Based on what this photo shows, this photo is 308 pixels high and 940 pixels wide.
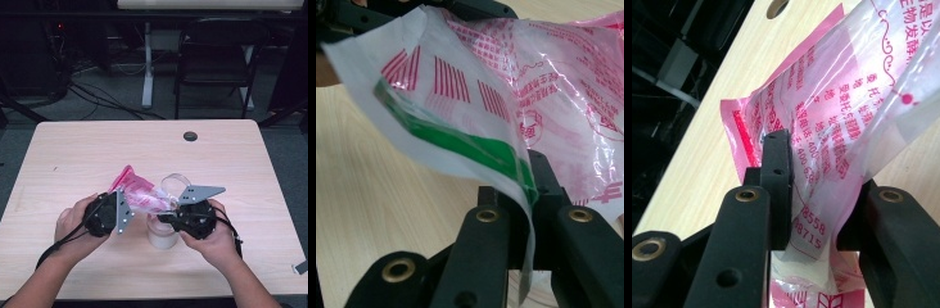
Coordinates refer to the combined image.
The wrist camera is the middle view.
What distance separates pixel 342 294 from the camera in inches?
8.86

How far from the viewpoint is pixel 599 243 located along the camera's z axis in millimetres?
60

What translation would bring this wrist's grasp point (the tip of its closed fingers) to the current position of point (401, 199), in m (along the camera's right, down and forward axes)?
(-0.083, 0.037, 0.159)

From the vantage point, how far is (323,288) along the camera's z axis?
0.758 feet

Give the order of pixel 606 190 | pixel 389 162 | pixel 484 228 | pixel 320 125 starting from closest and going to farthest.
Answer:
pixel 484 228
pixel 606 190
pixel 389 162
pixel 320 125

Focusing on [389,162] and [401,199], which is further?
[389,162]

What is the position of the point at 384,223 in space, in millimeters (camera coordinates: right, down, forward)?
(-76, 63, 257)

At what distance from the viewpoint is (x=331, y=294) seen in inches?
8.91

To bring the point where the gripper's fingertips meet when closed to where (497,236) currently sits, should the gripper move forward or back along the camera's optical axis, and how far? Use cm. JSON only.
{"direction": "back", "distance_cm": 4.7}

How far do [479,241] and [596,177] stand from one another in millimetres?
83

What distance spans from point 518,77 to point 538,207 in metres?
0.083

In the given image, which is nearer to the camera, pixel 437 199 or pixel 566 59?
pixel 566 59

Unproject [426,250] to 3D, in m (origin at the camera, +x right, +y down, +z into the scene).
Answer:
(-0.035, 0.080, 0.233)

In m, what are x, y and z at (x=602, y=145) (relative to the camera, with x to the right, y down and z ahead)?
(0.062, -0.004, 0.125)

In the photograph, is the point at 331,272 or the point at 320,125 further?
the point at 320,125

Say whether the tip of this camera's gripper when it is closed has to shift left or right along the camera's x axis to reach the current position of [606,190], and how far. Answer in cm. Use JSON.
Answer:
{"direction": "right", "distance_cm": 4.3}

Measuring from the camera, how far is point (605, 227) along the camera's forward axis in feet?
0.214

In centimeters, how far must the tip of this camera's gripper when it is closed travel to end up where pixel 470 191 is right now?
15.2

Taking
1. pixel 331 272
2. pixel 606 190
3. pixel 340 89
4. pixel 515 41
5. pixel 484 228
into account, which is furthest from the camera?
pixel 340 89

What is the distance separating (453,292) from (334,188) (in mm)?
278

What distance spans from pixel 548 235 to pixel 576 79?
0.087m

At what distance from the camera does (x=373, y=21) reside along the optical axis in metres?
0.136

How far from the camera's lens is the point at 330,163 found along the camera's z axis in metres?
0.317

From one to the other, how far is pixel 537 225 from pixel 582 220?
13 mm

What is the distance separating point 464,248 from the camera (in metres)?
0.061

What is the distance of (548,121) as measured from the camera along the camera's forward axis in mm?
133

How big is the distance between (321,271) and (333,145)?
147mm
